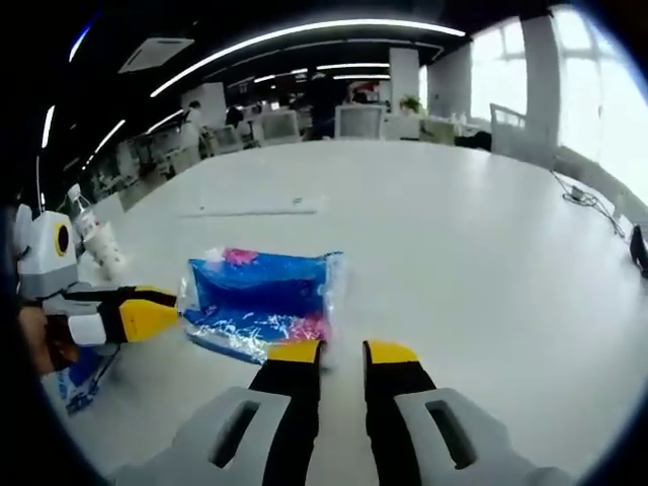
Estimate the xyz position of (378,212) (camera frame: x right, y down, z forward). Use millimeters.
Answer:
(53, -45, 279)

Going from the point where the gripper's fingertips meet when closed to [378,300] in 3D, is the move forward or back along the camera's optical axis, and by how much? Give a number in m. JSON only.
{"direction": "forward", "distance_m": 0.039}

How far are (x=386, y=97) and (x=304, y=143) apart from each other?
4.896 m

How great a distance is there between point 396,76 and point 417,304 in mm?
5515

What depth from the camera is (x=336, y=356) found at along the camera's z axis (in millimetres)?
130

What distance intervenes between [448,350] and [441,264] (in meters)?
0.092

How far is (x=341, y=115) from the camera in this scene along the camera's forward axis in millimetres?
1584

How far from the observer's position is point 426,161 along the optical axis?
480 mm

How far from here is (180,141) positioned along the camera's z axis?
2384mm

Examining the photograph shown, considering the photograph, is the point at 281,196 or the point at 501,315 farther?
the point at 281,196

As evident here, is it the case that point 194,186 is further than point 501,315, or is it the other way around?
point 194,186

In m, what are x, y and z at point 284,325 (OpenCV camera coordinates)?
(-0.039, 0.057, 0.143)

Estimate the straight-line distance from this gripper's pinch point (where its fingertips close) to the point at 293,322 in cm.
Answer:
4.7

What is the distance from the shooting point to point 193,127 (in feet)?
7.798

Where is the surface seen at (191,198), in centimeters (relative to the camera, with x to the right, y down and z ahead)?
(-34.1, -10.9, 40.6)

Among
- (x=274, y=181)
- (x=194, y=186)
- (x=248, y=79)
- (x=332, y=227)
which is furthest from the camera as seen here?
(x=248, y=79)

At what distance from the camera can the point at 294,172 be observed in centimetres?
44.5

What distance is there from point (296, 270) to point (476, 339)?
144mm

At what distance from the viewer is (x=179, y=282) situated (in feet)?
0.626

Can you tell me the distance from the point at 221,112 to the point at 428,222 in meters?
5.037

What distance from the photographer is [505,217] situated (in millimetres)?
257

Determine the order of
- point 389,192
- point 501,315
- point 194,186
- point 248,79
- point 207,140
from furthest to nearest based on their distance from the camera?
point 207,140 > point 248,79 > point 194,186 > point 389,192 > point 501,315

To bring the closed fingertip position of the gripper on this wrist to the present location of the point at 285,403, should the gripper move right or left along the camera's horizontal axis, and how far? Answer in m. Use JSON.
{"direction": "left", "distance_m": 0.028}

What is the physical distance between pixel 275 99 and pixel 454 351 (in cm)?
335.7

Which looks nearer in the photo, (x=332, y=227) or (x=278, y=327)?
(x=278, y=327)

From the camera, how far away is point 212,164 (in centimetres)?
70.1

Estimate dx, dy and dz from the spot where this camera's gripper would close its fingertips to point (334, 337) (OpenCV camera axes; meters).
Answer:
(-0.014, 0.007, 0.009)
